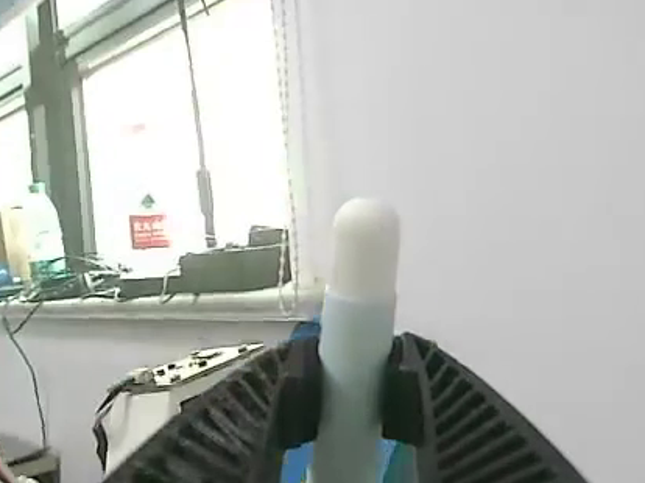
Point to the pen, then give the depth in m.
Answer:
(354, 293), 0.122 m

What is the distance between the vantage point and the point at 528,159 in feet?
1.885

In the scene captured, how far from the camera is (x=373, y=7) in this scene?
0.706m

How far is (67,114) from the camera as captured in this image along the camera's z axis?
5.081ft

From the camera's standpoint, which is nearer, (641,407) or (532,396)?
(641,407)

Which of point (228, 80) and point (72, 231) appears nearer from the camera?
point (228, 80)

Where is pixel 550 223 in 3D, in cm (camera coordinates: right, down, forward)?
(18.8, -1.4, 56.2)

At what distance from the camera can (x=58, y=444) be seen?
130.1 centimetres

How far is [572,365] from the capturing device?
552 mm

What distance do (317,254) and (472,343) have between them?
222 millimetres

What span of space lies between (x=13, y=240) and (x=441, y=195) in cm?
119.8

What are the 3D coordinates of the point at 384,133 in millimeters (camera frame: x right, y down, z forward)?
(61, -109, 698)

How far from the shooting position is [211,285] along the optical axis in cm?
93.8

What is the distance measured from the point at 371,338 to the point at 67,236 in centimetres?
153.7

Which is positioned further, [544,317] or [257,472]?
[544,317]

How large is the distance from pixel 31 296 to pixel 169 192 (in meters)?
0.439

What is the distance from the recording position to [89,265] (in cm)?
140.4

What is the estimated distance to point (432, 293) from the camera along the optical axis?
658 mm
